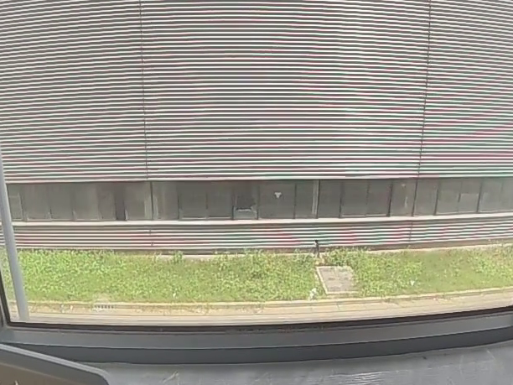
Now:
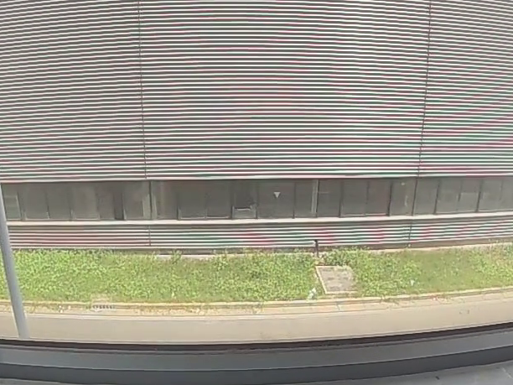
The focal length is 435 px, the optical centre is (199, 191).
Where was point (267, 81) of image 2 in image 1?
[264, 81]
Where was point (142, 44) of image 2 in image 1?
[150, 47]
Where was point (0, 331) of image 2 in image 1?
[14, 314]
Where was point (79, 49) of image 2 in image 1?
[92, 52]
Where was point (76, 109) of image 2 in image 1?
[90, 106]
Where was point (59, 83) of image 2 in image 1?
[73, 82]
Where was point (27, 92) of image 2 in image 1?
[44, 90]
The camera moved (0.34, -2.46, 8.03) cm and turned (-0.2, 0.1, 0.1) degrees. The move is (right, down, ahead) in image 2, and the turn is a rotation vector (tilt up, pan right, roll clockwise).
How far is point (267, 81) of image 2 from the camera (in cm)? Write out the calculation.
Match in image 1: (264, 81)
Lens distortion: small
With the camera's turn undone = (264, 81) rotated by (0.2, -0.1, -0.1) degrees = (263, 79)
Parallax in x = 263 - 267 = -4 px, too small to triangulate
Depth ≈ 81.2 cm
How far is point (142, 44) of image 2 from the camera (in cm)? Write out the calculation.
Match in image 1: (150, 47)
Lens distortion: small
With the camera's turn undone = (150, 47) rotated by (0.2, -0.1, -0.1) degrees = (149, 45)
Parallax in x = 149 - 142 = 7 px, too small to triangulate
Depth ≈ 79.0 cm
